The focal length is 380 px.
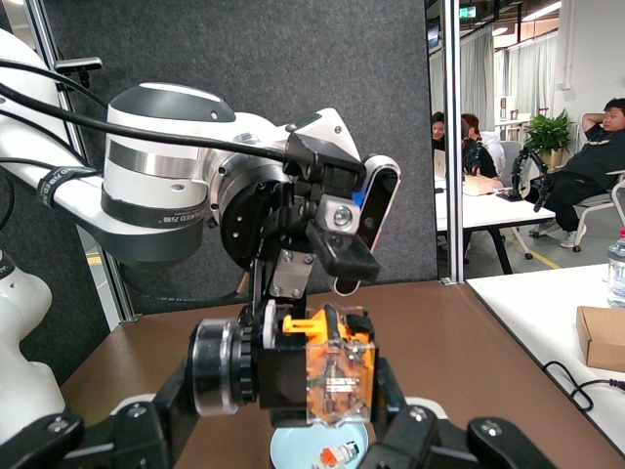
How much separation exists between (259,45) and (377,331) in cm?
94.2

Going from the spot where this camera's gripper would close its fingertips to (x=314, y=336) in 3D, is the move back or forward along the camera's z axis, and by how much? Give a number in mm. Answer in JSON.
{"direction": "back", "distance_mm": 29}

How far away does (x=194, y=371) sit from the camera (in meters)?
0.126

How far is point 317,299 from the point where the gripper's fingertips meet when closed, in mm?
1154

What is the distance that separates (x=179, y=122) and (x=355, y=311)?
0.573 ft

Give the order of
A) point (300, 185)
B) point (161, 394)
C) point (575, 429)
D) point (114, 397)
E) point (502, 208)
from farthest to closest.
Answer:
point (502, 208), point (114, 397), point (575, 429), point (300, 185), point (161, 394)

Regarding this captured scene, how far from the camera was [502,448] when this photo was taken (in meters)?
0.095

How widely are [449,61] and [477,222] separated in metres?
1.067

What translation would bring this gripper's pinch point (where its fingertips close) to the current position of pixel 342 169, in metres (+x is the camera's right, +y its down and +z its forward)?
(0.027, -0.099, 0.059)

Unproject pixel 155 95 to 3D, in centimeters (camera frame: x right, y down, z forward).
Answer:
(-10.5, -9.3, 24.7)

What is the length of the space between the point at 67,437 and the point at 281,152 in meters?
0.192

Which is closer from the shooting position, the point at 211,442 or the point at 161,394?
the point at 161,394

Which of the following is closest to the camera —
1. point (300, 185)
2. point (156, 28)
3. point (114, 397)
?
point (300, 185)

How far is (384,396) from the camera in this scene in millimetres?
125

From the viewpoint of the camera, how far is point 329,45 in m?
1.174

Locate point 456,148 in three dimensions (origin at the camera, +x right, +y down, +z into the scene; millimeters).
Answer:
(436, -272, 1160)

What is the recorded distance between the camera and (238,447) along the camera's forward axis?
2.422 ft

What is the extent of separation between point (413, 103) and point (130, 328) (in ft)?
3.932

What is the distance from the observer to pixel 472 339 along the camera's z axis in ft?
3.219

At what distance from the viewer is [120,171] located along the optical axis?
26.6cm

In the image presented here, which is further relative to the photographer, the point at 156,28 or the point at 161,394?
the point at 156,28

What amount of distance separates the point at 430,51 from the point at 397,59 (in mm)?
114

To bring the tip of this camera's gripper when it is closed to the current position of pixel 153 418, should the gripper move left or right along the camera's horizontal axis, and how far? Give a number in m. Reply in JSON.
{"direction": "left", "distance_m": 0.036}

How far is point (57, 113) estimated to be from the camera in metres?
0.252

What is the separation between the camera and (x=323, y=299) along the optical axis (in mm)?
1299

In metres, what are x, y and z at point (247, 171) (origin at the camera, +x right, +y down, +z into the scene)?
(-0.048, -0.046, 0.268)

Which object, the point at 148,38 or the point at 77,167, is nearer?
the point at 77,167
